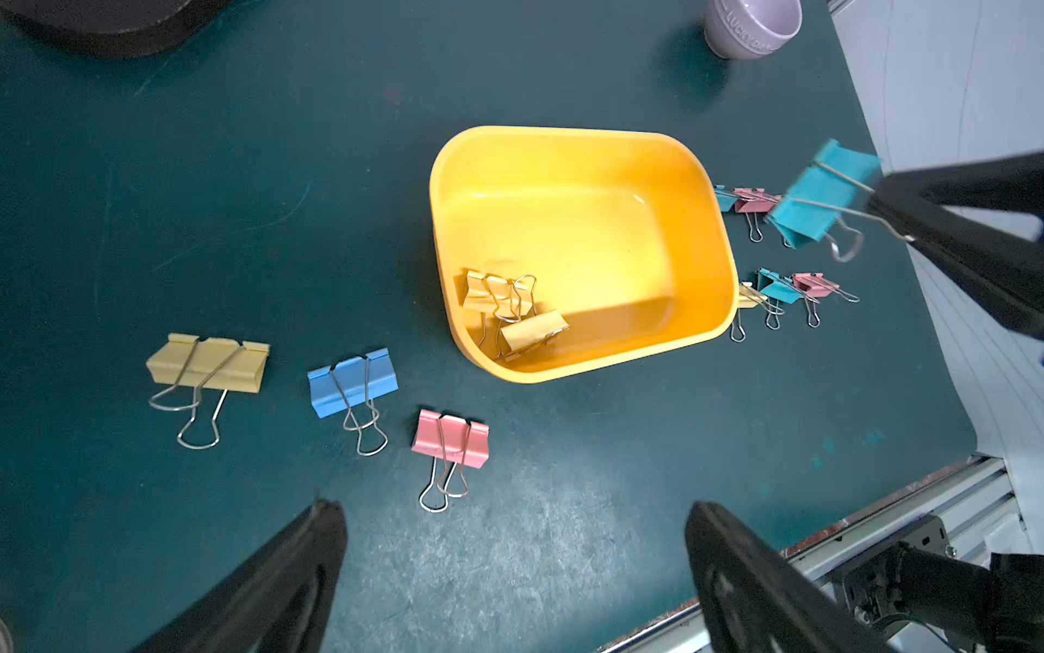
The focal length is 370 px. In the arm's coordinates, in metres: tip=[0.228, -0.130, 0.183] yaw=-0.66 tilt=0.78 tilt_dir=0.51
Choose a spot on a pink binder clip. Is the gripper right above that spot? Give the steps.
Pink binder clip: at (451, 438)
Spot straight below the gripper: (428, 454)
Offset right in the image ≈ 0.015 m
Offset up in the image ≈ 0.009 m
Image right, in the arm's axes = (cos(yaw), sin(yaw)) = (cos(-0.66), sin(-0.66)) = (0.790, -0.613)
Image up, in the arm's axes = (-sin(yaw), cos(yaw)) = (0.613, 0.790)
Move = offset right × image right + offset up × image up = 0.015 × (0.790, -0.613) + 0.009 × (0.613, 0.790) = (0.017, -0.002) m
Target = tip + move = (0.228, -0.130) + (0.017, -0.002) = (0.245, -0.132) m
Distance to move = √(0.017² + (-0.002)²) = 0.017 m
Lined up (within 0.02 m)? 0.017 < 0.02, so yes
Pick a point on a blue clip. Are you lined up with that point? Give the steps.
Blue clip: at (346, 375)
Spot straight below the gripper: (428, 454)
Offset right in the image ≈ -0.055 m
Offset up in the image ≈ 0.048 m
Image right, in the arm's axes = (cos(yaw), sin(yaw)) = (cos(-0.66), sin(-0.66)) = (0.790, -0.613)
Image up, in the arm's axes = (-sin(yaw), cos(yaw)) = (0.613, 0.790)
Move = offset right × image right + offset up × image up = -0.055 × (0.790, -0.613) + 0.048 × (0.613, 0.790) = (-0.014, 0.072) m
Target = tip + move = (0.228, -0.130) + (-0.014, 0.072) = (0.214, -0.058) m
Distance to move = √((-0.014)² + 0.072²) = 0.073 m
Lined up (within 0.02 m)? 0.073 ≥ 0.02, so no
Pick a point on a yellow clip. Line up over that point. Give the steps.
Yellow clip: at (237, 377)
Spot straight below the gripper: (428, 454)
Offset right in the image ≈ -0.111 m
Offset up in the image ≈ 0.045 m
Image right, in the arm's axes = (cos(yaw), sin(yaw)) = (cos(-0.66), sin(-0.66)) = (0.790, -0.613)
Image up, in the arm's axes = (-sin(yaw), cos(yaw)) = (0.613, 0.790)
Move = offset right × image right + offset up × image up = -0.111 × (0.790, -0.613) + 0.045 × (0.613, 0.790) = (-0.060, 0.104) m
Target = tip + move = (0.228, -0.130) + (-0.060, 0.104) = (0.168, -0.026) m
Distance to move = √((-0.060)² + 0.104²) = 0.120 m
Lined up before moving (within 0.02 m)? 0.120 ≥ 0.02, so no
